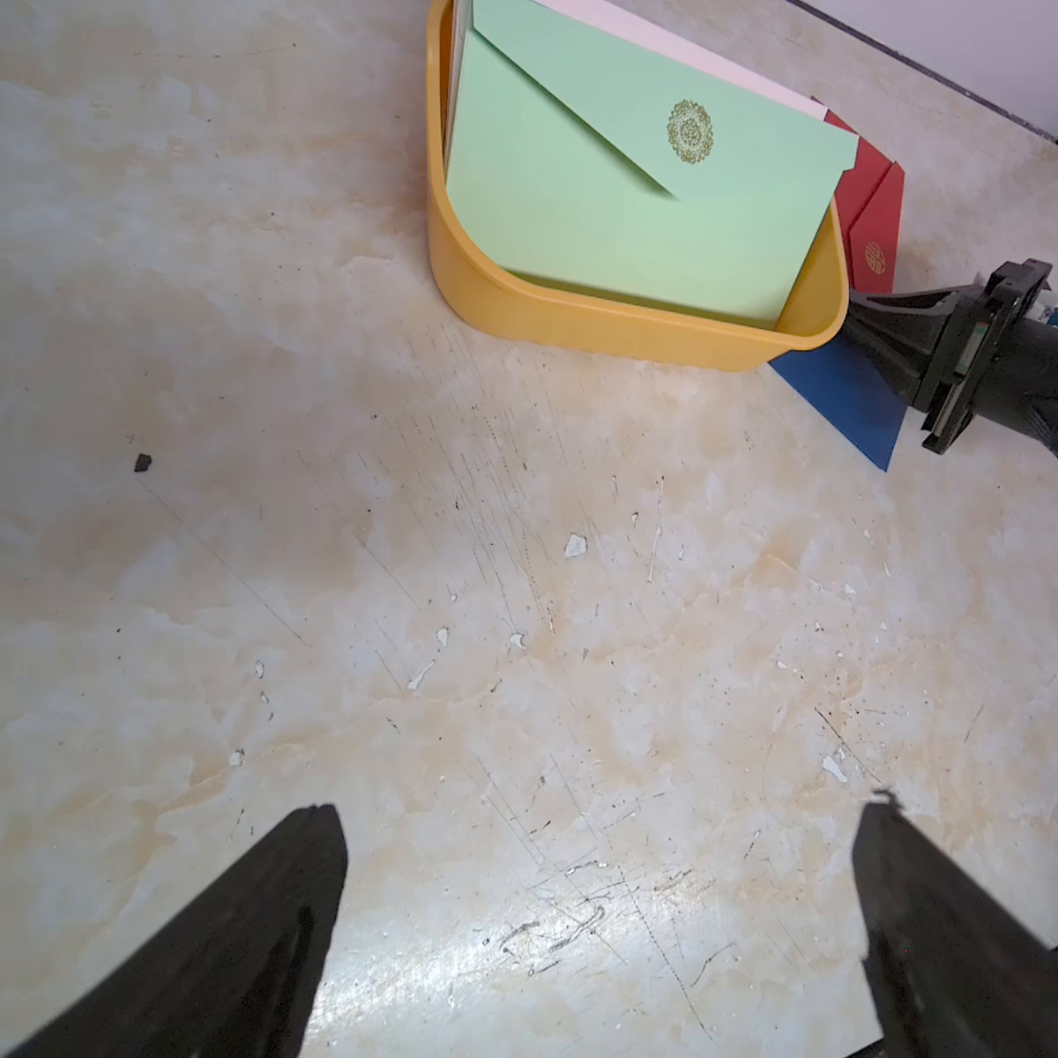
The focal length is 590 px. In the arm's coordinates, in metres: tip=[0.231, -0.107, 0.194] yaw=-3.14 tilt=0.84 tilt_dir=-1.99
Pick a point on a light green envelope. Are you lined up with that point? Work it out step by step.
Light green envelope: pixel (640, 182)
Spot straight below the gripper: (405, 746)
Gap right in the picture: about 0.085 m
Gap up in the picture: about 0.256 m
Picture right, in the arm's axes = (cos(yaw), sin(yaw)) = (cos(-3.14), sin(-3.14)) = (-1.000, -0.002)
Picture up, in the arm's axes = (-sin(yaw), cos(yaw)) = (0.002, -1.000)
Move = gap right * picture right + gap up * picture up = 0.085 * (-1.000, -0.002) + 0.256 * (0.002, -1.000) = (-0.084, -0.256) m
New position = tip + move = (0.231, -0.107) + (-0.084, -0.256) = (0.147, -0.363) m
Length of the move = sqrt((-0.084)^2 + (-0.256)^2) = 0.269 m
Lined up (within 0.02 m)? 0.269 >= 0.02, so no
